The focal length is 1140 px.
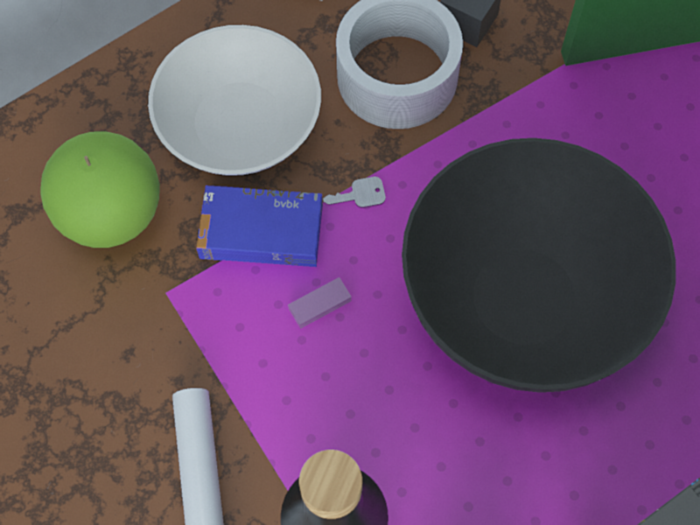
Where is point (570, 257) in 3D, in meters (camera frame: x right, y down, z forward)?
(0.162, -0.004, 0.835)

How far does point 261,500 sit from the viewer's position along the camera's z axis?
775 mm

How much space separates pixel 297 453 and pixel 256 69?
307mm

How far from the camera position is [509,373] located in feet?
2.57

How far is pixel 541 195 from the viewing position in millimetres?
831

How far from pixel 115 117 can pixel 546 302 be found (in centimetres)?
36.2

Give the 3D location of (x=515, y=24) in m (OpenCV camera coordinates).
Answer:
(0.134, -0.193, 0.925)

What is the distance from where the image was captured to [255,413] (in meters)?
0.80

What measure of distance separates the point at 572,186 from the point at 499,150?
0.210 feet

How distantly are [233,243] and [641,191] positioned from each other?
0.29 m

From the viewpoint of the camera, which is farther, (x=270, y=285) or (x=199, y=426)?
(x=270, y=285)

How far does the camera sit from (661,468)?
78.0 cm

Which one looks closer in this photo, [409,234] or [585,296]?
[409,234]

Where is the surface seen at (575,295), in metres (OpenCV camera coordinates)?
(0.163, 0.024, 0.826)

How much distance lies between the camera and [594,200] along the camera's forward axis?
2.679 feet

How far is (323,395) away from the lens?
80.2 centimetres

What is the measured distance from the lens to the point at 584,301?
822 millimetres

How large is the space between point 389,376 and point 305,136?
0.616ft

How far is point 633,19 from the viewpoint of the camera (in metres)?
0.86

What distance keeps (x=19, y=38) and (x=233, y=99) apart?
29.4cm
